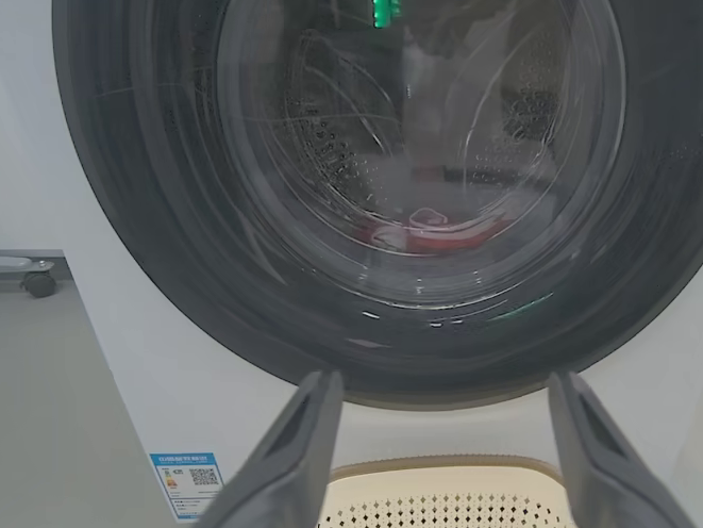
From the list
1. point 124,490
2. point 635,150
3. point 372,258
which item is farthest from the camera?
point 124,490

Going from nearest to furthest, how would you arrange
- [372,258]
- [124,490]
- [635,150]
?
[635,150] < [372,258] < [124,490]

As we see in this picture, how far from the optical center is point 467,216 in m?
0.471

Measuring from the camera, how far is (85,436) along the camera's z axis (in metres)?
0.791

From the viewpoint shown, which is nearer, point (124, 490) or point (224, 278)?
point (224, 278)

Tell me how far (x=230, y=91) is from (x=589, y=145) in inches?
10.75

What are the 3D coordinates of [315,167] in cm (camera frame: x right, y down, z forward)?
(-2.8, -7.9, 46.6)

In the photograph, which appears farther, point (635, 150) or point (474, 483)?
point (474, 483)

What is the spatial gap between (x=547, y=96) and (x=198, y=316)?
0.326m

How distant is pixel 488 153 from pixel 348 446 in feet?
1.032

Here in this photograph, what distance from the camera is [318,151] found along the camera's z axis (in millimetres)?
462

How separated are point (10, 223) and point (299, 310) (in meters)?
1.005

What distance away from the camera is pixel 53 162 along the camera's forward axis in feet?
1.398

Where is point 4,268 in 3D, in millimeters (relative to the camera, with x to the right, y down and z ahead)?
(-717, 18, 1230)

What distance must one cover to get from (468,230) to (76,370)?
30.43 inches

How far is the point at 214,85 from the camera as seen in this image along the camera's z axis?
1.349 feet

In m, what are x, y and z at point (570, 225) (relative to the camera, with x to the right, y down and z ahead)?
(0.179, -0.033, 0.412)

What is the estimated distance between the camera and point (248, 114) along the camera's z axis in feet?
1.402

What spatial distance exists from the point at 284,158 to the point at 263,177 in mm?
24

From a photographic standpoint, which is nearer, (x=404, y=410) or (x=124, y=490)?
(x=404, y=410)

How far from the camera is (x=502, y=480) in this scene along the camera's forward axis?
482 millimetres

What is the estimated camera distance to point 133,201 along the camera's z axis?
39.6cm

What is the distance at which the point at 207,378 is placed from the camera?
1.636 ft
